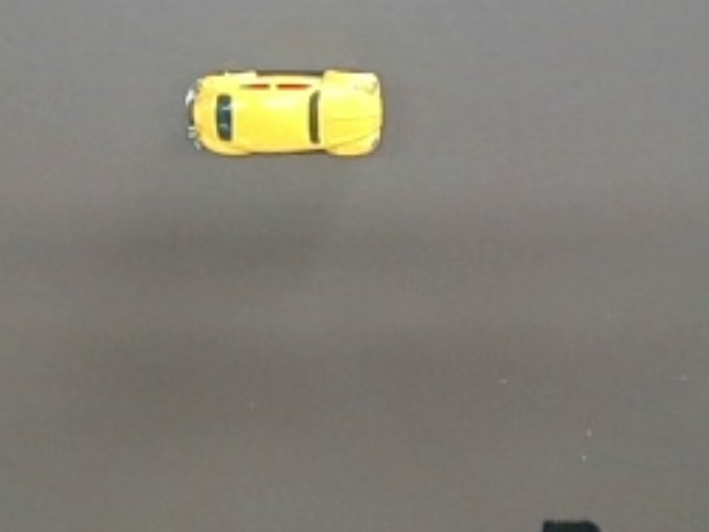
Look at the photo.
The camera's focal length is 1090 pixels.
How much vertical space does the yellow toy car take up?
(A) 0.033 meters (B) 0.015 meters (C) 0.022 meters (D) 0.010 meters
(A) 0.033 meters

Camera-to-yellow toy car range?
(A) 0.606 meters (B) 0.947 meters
(A) 0.606 meters

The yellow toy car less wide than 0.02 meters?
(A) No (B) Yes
(A) No

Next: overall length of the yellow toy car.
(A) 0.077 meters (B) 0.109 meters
(B) 0.109 meters

